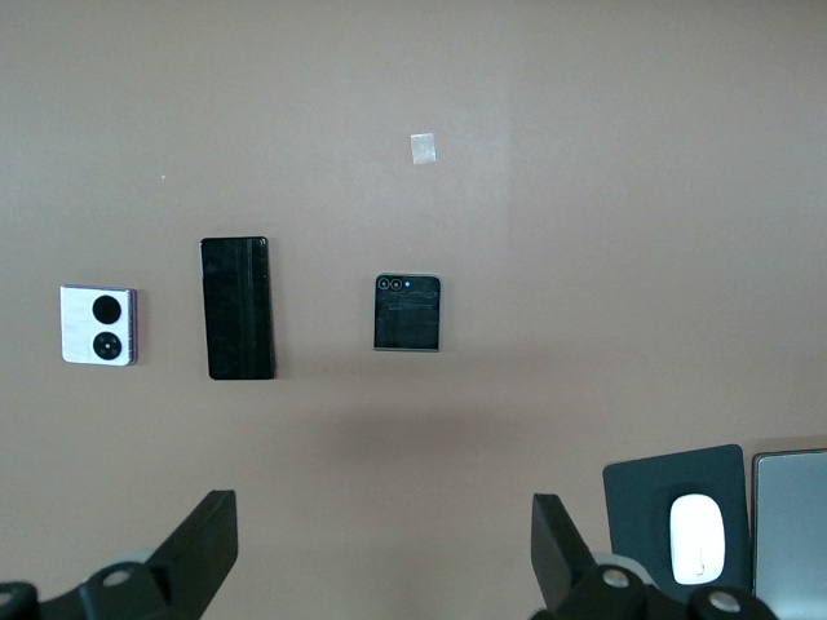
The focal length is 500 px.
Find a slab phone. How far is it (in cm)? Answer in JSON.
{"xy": [239, 309], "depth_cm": 54.7}
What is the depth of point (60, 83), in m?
0.52
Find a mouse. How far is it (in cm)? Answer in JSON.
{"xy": [697, 537], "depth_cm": 56.8}
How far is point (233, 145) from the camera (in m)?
0.53
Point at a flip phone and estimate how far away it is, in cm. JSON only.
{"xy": [407, 311], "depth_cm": 55.1}
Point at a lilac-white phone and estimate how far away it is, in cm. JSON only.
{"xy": [97, 327], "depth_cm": 54.4}
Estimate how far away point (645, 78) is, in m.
0.52
